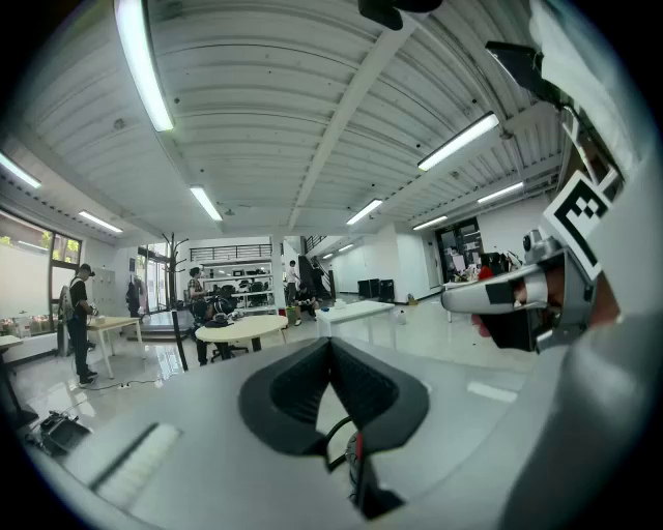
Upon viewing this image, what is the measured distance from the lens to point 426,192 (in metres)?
3.052

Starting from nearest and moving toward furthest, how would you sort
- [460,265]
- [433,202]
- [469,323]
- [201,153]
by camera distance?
[201,153] < [469,323] < [460,265] < [433,202]

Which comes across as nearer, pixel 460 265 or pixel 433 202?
pixel 460 265

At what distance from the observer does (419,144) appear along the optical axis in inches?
67.01

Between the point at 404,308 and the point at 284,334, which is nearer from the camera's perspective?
the point at 284,334

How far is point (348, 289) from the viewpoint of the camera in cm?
590.9

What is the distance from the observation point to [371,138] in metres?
1.632

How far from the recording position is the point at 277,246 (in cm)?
408.3

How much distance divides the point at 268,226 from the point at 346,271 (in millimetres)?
3275

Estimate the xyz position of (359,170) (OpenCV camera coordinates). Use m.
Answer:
(0.495, -1.505, 2.264)

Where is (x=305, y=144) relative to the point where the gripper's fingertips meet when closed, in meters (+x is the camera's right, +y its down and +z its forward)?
(-0.304, -1.541, 1.545)

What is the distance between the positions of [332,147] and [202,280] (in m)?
3.681

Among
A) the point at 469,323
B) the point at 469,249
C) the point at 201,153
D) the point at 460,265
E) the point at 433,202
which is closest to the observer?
the point at 201,153

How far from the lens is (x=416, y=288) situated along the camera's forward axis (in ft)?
15.081

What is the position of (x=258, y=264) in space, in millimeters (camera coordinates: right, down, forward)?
(-1763, 9, 3728)

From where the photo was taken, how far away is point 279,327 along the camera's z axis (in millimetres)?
1335

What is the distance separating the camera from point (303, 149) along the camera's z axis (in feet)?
5.697

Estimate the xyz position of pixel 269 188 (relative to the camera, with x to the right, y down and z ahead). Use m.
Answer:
(-1.017, -1.299, 2.456)

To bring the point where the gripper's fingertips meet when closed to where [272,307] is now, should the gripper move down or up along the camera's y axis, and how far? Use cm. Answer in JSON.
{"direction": "down", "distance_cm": 99.2}

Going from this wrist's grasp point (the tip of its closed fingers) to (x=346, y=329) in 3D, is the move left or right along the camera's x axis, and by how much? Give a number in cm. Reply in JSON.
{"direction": "right", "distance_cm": 35.4}

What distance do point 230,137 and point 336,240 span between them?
4228 mm

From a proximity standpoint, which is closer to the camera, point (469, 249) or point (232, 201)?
point (232, 201)

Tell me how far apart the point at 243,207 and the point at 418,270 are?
16.844ft

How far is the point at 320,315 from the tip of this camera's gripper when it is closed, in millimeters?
1614

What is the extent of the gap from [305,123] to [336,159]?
738 millimetres

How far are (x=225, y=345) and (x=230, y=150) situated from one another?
2.233m

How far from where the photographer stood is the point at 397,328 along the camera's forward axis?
8.986 feet
